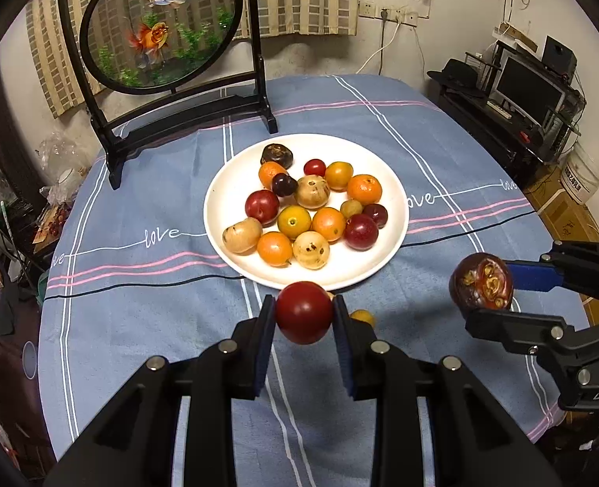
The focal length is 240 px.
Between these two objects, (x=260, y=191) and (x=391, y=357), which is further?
(x=260, y=191)

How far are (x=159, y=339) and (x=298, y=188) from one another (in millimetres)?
244

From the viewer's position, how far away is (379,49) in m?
0.795

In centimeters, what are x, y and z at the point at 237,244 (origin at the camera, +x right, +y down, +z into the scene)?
(-6.5, 0.1, 24.7)

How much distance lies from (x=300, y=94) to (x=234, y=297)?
1.579 ft

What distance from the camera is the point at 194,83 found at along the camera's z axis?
0.842 meters

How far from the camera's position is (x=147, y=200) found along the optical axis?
334 mm

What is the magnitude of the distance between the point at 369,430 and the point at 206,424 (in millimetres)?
204

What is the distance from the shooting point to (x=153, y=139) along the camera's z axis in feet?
1.325

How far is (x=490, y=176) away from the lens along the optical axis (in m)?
0.344

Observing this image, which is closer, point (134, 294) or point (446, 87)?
point (134, 294)

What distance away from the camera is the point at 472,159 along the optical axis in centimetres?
36.7

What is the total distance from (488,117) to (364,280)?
1.053m

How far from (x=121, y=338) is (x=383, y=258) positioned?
0.320 metres

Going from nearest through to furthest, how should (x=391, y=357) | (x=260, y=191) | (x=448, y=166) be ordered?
(x=391, y=357)
(x=260, y=191)
(x=448, y=166)

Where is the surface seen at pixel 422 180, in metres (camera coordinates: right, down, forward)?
(0.195, -0.099, 0.337)

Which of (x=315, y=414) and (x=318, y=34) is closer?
(x=315, y=414)

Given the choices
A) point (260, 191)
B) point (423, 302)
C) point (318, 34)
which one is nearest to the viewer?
point (423, 302)

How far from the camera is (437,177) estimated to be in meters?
0.340

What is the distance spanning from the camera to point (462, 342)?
209 mm

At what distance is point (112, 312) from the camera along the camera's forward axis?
0.761 feet

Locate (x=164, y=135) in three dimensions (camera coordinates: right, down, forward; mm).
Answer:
(-279, -222, 406)

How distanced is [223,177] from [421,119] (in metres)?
0.433
